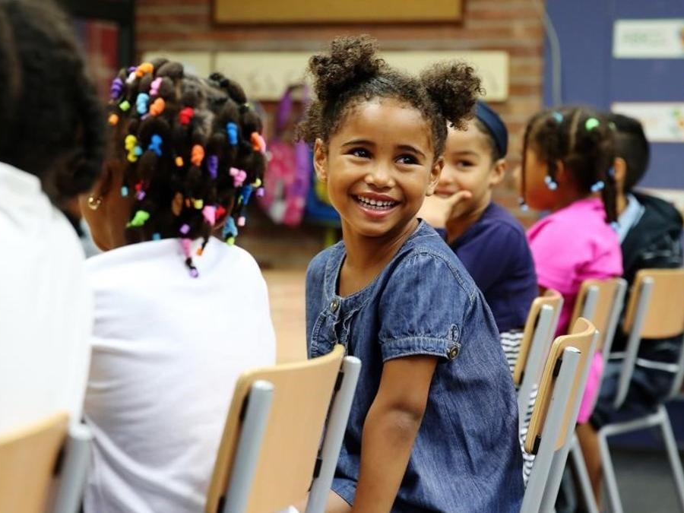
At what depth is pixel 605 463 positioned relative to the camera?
305cm

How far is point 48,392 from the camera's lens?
1.04m

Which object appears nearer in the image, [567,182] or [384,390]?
[384,390]

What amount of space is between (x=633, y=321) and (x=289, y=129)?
2097 mm

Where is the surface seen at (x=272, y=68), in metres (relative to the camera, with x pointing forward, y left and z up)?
(4.92, 0.30, 0.80)

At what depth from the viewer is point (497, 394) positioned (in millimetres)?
1608

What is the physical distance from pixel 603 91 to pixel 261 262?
1.63 meters

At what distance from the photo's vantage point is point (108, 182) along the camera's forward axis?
1453 millimetres

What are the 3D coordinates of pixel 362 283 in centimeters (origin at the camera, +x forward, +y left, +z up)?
(169, -3, -4)

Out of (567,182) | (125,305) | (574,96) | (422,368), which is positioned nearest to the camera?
(125,305)

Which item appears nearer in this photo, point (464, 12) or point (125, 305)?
point (125, 305)

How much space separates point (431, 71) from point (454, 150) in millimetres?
813

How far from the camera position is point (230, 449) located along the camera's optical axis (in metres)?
1.20

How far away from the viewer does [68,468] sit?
98 centimetres

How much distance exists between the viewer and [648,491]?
3.94 meters

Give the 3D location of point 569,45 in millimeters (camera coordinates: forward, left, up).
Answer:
(4615, -904, 840)

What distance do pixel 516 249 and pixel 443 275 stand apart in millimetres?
870

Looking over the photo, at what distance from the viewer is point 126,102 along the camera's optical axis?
147 centimetres

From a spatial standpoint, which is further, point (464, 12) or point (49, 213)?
point (464, 12)

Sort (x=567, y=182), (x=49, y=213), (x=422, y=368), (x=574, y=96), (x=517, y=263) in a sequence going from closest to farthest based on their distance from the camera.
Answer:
(x=49, y=213) → (x=422, y=368) → (x=517, y=263) → (x=567, y=182) → (x=574, y=96)

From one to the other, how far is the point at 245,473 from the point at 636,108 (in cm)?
365

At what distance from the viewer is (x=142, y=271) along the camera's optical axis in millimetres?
1308

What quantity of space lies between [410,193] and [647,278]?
151cm
